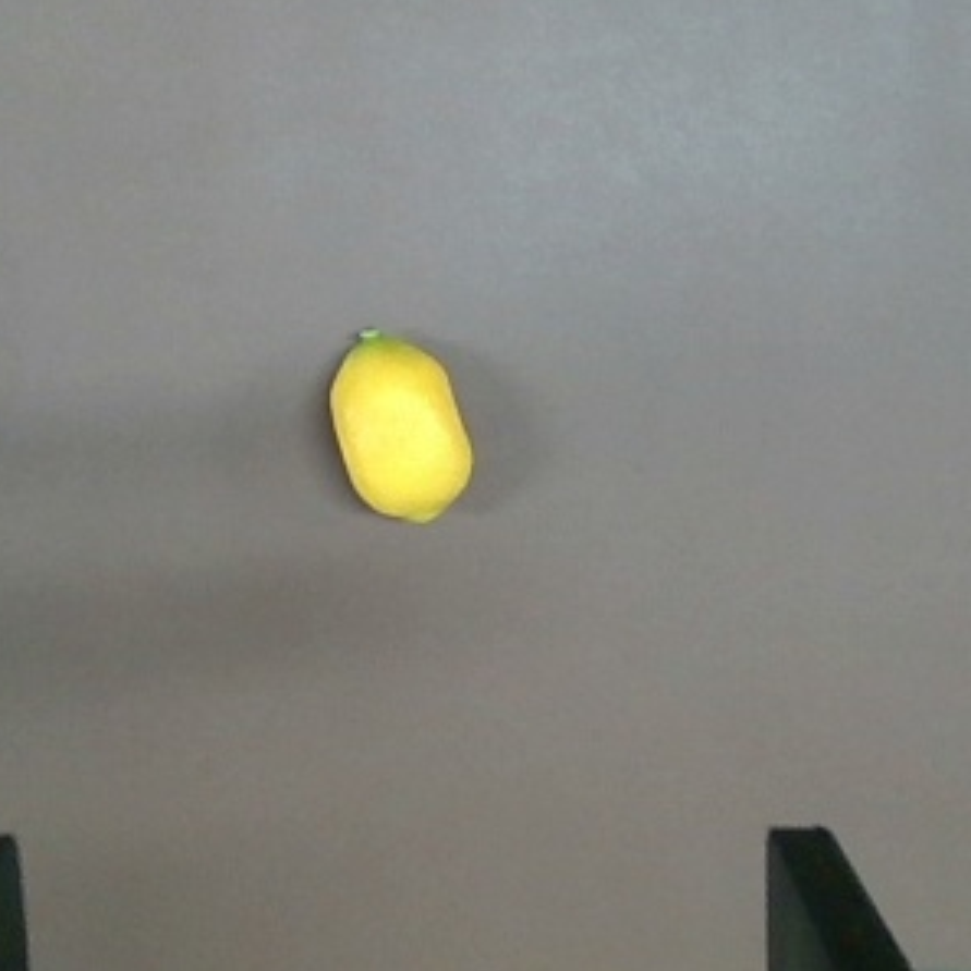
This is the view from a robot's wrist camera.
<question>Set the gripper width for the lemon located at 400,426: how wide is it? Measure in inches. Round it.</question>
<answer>Around 2 in, I'd say.</answer>
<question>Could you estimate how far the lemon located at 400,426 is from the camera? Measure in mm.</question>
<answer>The lemon located at 400,426 sits about 571 mm away.</answer>
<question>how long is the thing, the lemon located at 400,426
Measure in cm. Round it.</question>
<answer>About 9 cm, I think.</answer>
